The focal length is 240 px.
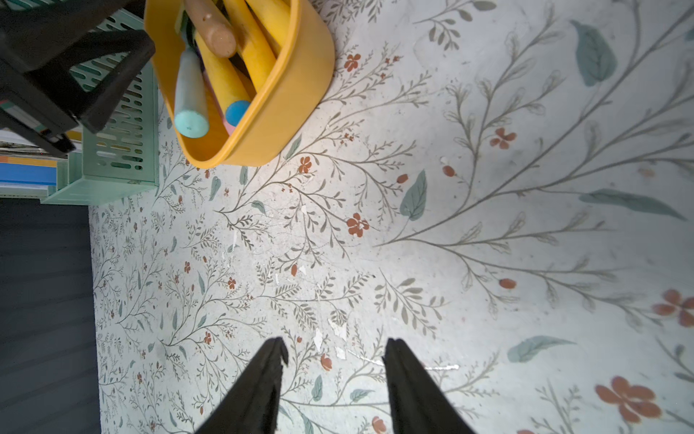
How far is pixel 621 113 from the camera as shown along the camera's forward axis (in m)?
0.121

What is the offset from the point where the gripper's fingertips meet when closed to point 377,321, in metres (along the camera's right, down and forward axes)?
(0.031, 0.029, 0.095)

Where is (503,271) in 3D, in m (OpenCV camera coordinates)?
(0.101, 0.033, 0.147)

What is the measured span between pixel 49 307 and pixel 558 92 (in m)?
0.924

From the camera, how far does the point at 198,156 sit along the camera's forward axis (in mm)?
223

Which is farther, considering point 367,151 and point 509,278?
point 367,151

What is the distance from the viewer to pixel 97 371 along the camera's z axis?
584 millimetres

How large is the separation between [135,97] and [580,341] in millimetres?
575

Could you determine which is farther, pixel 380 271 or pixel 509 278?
pixel 380 271

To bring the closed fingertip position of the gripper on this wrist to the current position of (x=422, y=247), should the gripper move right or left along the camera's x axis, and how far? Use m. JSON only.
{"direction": "right", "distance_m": 0.060}

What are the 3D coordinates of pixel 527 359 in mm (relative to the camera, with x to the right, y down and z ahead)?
(110, 79, 139)

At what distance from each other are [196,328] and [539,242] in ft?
1.282

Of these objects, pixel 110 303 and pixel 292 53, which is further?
pixel 110 303

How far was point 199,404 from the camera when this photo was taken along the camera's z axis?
1.072ft

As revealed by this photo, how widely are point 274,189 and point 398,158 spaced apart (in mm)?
135

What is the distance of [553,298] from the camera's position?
13.4cm

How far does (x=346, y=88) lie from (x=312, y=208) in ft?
0.336

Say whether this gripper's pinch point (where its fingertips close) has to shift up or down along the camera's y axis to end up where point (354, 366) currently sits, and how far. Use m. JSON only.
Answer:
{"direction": "down", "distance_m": 0.067}

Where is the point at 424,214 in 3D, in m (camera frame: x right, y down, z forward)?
(0.063, 0.001, 0.171)

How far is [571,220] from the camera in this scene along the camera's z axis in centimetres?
13.0

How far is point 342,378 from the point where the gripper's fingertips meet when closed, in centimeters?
13.7

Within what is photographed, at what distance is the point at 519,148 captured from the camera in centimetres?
14.3

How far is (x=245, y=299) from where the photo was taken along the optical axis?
279 millimetres

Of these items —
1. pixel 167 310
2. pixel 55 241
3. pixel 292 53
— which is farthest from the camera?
pixel 55 241

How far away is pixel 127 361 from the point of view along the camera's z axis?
1.539 ft

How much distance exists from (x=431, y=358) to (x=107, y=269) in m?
0.685

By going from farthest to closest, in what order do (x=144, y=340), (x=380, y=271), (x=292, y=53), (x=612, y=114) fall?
(x=144, y=340) > (x=380, y=271) > (x=292, y=53) > (x=612, y=114)
